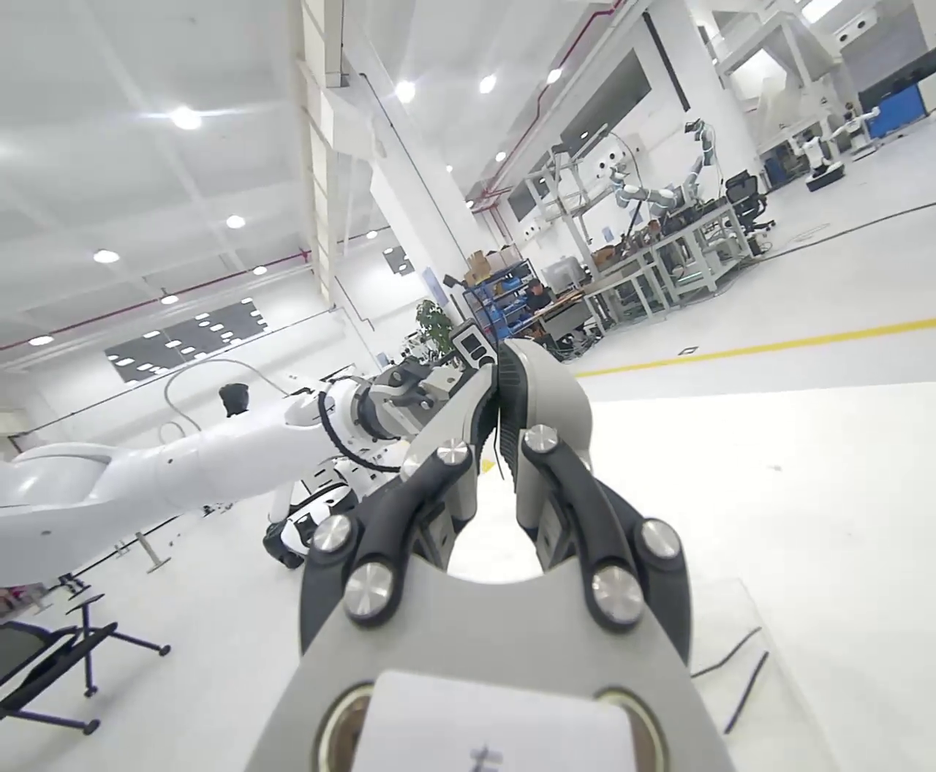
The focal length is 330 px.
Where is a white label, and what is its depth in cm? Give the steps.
Location: (424, 722)
Edge pixels: (365, 721), (628, 721)
Size in the image = 628 - 365 = 263 px
True size: about 3.6 cm
Distance = focal length * true size / size in the image = 330 * 3.6 / 263 = 4.5 cm
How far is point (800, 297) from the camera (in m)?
2.434
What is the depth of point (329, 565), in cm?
6.6
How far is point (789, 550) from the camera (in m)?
0.291
